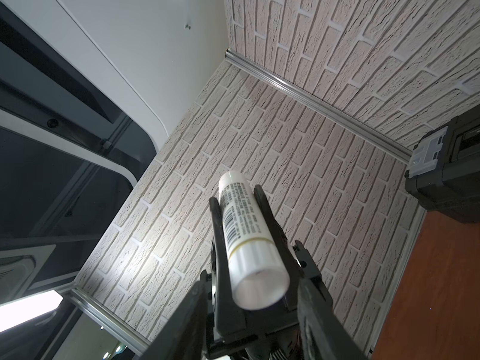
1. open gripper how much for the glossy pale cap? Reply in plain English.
That'd be about 1 inch.
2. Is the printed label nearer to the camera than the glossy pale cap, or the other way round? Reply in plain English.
That would be the glossy pale cap.
